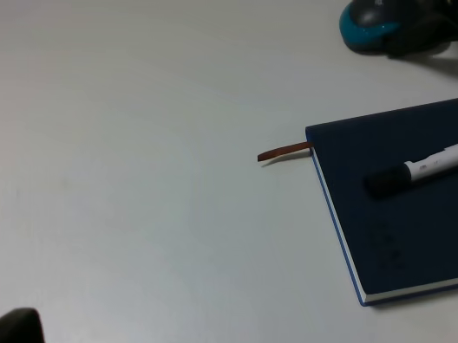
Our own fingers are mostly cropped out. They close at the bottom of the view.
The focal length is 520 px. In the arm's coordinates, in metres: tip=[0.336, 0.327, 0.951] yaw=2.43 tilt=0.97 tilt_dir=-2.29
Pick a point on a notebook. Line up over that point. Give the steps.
Notebook: pixel (429, 235)
Spot straight below the gripper: below the image
Error right in the image ≈ 0.129 m
Error up in the image ≈ 0.141 m
Image right, in the arm's axes = (cos(yaw), sin(yaw)) = (cos(2.43), sin(2.43)) = (-0.757, 0.653)
Image up, in the arm's axes = (-sin(yaw), cos(yaw)) = (-0.653, -0.757)
Move = error right × image right + error up × image up = 0.129 × (-0.757, 0.653) + 0.141 × (-0.653, -0.757) = (-0.190, -0.022) m
Goal = tip + move = (0.336, 0.327) + (-0.190, -0.022) = (0.146, 0.305) m
Length of the move = √((-0.190)² + (-0.022)²) = 0.191 m
Already lined up (within 0.02 m)? 0.191 ≥ 0.02, so no
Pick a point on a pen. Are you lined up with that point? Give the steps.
Pen: pixel (455, 159)
Spot straight below the gripper: below the image
Error right in the image ≈ 0.157 m
Error up in the image ≈ 0.199 m
Image right, in the arm's axes = (cos(yaw), sin(yaw)) = (cos(2.43), sin(2.43)) = (-0.757, 0.653)
Image up, in the arm's axes = (-sin(yaw), cos(yaw)) = (-0.653, -0.757)
Move = error right × image right + error up × image up = 0.157 × (-0.757, 0.653) + 0.199 × (-0.653, -0.757) = (-0.249, -0.048) m
Goal = tip + move = (0.336, 0.327) + (-0.249, -0.048) = (0.087, 0.279) m
Length of the move = √((-0.249)² + (-0.048)²) = 0.254 m
Lined up (within 0.02 m)? 0.254 ≥ 0.02, so no
